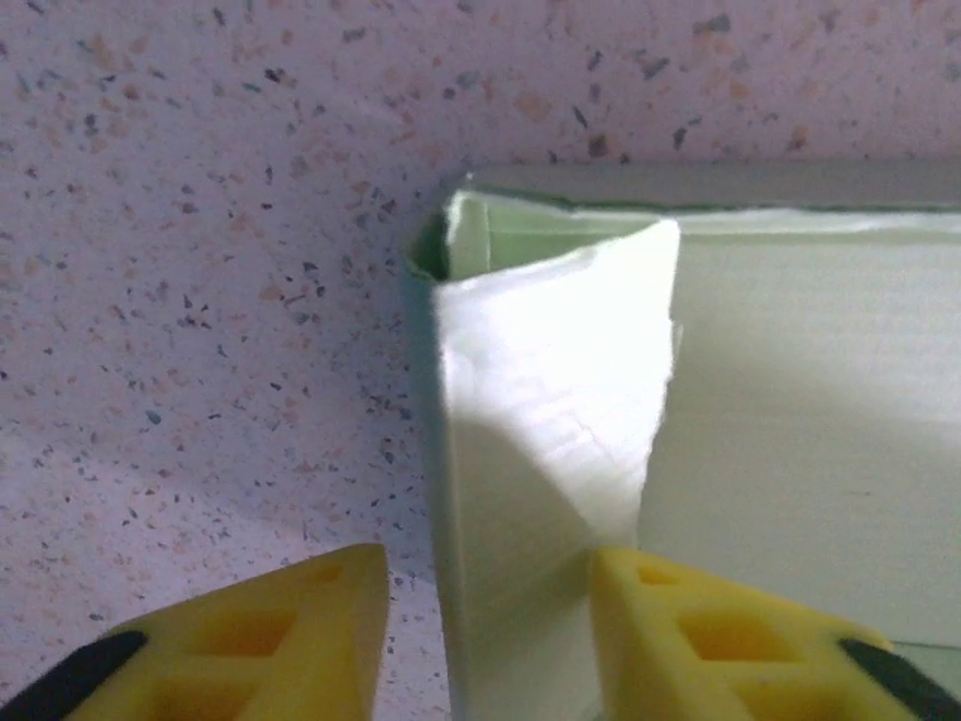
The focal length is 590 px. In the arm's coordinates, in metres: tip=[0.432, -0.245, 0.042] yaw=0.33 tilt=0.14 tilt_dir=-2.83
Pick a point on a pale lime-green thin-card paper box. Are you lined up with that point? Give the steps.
Pale lime-green thin-card paper box: pixel (723, 338)
Where the gripper would land: (488, 574)
Offset right in the picture: about 0.036 m
Offset up in the picture: about 0.031 m
Picture right, in the arm's axes = (cos(yaw), sin(yaw)) = (cos(0.33), sin(0.33)) = (0.946, 0.324)
Picture up, in the arm's axes = (-sin(yaw), cos(yaw)) = (-0.324, 0.946)
Move = offset right * picture right + offset up * picture up = 0.036 * (0.946, 0.324) + 0.031 * (-0.324, 0.946) = (0.024, 0.041) m
Goal = tip + move = (0.432, -0.245) + (0.024, 0.041) = (0.456, -0.204) m
Distance to move = sqrt(0.024^2 + 0.041^2) = 0.048 m
Lined up (within 0.02 m)? 0.048 >= 0.02, so no
